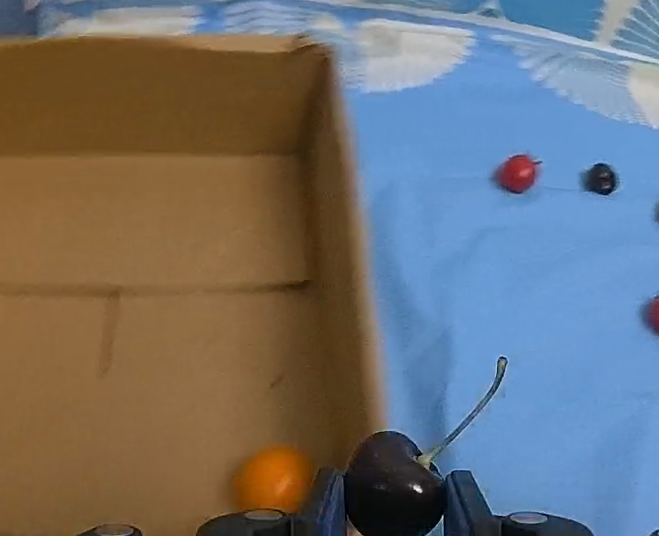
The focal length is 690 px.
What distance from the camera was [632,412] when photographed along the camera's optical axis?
16.51 inches

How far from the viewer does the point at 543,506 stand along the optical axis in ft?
1.214

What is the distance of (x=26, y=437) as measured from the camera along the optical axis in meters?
0.346

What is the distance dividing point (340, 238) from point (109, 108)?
0.704ft

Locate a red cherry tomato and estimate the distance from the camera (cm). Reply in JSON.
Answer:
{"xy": [519, 173], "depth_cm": 53.9}

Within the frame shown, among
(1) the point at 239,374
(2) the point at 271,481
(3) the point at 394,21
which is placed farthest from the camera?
(3) the point at 394,21

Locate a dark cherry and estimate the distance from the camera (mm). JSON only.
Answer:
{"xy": [395, 489], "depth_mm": 134}

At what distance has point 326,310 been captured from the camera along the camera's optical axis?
39.4 cm

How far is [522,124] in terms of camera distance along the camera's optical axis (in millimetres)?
609

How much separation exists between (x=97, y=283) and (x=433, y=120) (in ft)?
1.079

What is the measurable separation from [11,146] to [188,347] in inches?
8.94

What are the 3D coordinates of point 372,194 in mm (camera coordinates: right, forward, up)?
(33, 530, 57)

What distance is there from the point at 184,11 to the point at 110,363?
43.6 cm

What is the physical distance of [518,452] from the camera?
1.289 feet

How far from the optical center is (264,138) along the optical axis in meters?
0.498

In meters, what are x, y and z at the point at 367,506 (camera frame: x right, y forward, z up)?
(0.007, 0.135, -0.049)

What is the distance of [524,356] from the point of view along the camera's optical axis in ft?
1.452

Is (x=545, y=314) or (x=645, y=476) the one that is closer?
(x=645, y=476)

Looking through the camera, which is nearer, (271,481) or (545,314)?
(271,481)
